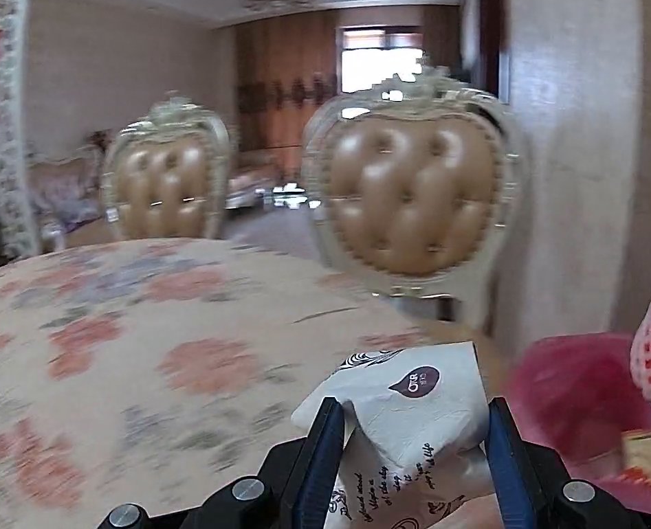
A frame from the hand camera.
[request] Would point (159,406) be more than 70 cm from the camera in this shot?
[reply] no
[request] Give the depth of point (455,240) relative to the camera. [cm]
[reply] 95.7 cm
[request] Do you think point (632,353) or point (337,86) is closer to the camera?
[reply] point (632,353)
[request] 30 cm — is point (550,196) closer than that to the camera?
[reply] no
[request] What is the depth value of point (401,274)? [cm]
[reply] 103.8 cm
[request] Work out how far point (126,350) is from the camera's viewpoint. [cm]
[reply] 40.6 cm
